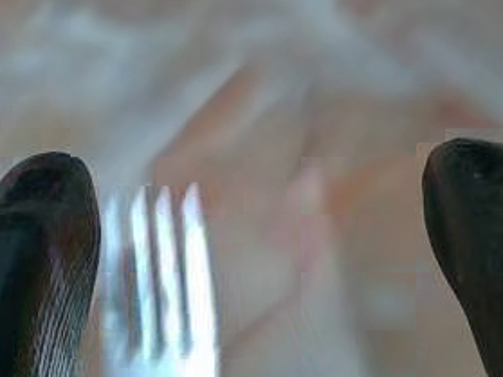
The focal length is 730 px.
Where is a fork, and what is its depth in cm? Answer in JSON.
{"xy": [155, 325], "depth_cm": 15.5}
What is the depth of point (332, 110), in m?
0.206
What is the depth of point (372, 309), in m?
0.157
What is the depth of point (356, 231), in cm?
17.3
